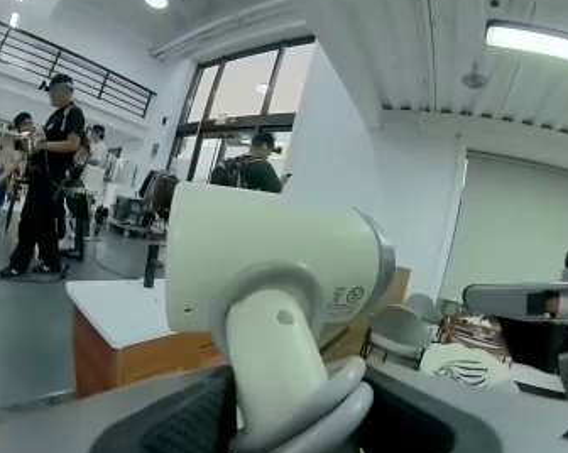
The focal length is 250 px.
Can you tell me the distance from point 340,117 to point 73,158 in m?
3.090

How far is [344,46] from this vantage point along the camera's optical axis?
1.822 metres

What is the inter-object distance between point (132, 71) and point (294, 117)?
15.170 ft

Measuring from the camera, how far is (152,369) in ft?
1.999

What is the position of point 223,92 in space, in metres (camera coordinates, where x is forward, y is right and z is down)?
(5.161, -1.296, -2.913)

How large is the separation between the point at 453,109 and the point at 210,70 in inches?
209.16

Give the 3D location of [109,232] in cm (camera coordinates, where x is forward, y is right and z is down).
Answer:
(414.3, -317.1, 6.8)

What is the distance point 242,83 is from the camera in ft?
16.116

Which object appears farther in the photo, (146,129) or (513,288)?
(146,129)

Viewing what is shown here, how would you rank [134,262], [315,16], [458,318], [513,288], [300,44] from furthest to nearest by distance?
[300,44] → [134,262] → [458,318] → [315,16] → [513,288]

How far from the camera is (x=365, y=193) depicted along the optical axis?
10.045 feet

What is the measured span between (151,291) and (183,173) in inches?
193.99

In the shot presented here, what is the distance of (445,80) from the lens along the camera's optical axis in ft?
6.670

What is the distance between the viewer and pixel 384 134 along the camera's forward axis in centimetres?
300.6

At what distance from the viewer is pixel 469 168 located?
2511 mm

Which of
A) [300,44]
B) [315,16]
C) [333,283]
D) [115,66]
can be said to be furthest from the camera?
[115,66]

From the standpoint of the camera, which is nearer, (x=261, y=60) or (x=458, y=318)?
(x=458, y=318)

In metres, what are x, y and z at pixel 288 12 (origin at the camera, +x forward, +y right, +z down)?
(3.883, 0.049, -3.847)

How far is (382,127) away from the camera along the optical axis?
9.915ft

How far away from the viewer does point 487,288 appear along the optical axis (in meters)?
0.200

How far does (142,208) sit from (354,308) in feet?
18.909

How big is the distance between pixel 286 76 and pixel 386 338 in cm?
451.3

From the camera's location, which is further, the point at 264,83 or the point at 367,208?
the point at 264,83
